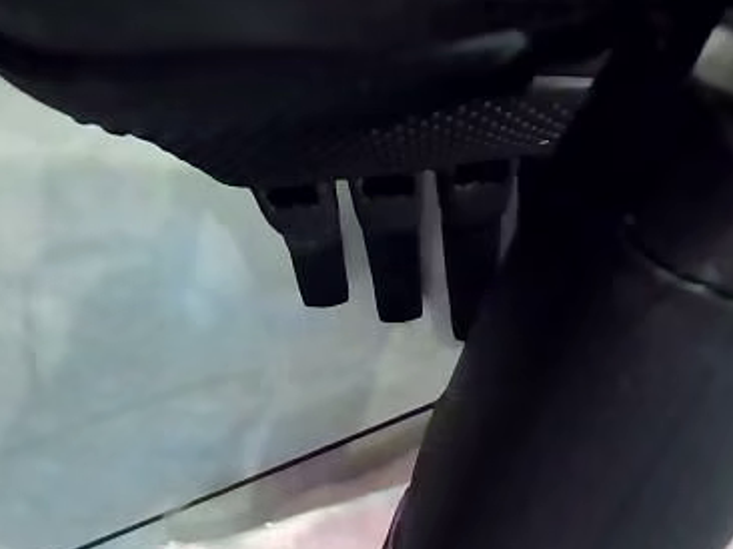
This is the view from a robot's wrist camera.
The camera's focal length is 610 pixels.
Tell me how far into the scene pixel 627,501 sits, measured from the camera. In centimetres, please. around 5.3 cm
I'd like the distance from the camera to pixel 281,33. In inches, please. around 2.4 in
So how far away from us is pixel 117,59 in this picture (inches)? around 2.6 in
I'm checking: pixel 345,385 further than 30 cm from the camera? no
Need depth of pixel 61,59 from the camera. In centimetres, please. around 6.8 cm
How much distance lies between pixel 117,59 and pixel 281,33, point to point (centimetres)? around 1.8 cm
